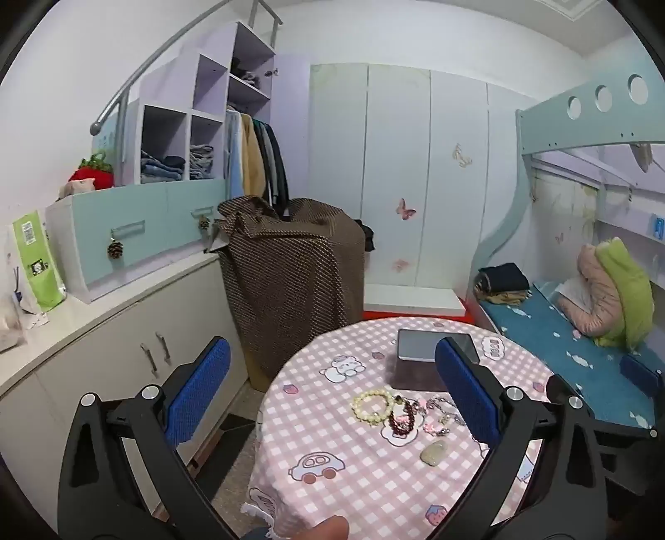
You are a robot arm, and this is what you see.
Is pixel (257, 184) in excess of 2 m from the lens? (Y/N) N
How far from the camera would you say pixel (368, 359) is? Approximately 0.469 m
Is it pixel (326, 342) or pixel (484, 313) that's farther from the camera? Pixel (484, 313)
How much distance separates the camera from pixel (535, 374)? Approximately 0.363 m
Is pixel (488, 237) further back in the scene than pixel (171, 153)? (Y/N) Y
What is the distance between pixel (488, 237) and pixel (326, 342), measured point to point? Approximately 1.393 m
